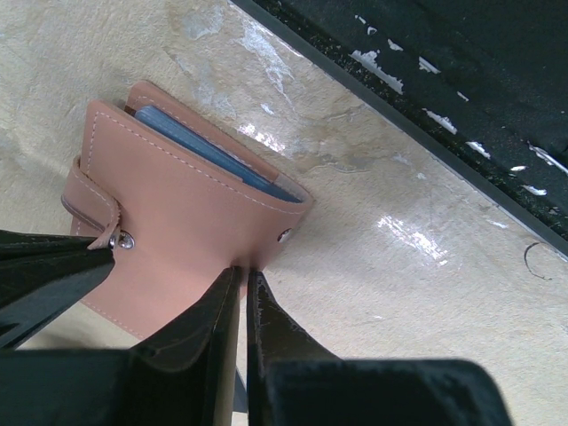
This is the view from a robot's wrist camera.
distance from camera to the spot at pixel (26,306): 110 millimetres
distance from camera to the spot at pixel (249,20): 111 millimetres
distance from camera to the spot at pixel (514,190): 117 millimetres
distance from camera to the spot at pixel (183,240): 140 millimetres
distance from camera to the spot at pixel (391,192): 129 millimetres
